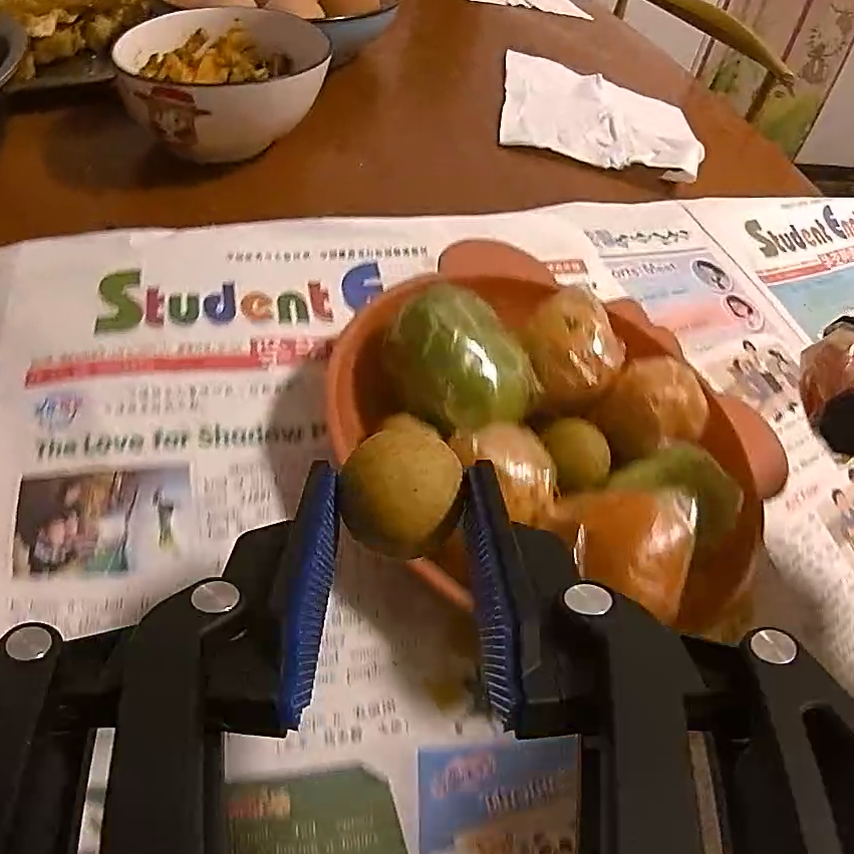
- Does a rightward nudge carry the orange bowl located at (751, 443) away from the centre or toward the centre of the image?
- Away from the centre.
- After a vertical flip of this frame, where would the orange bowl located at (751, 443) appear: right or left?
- Right.
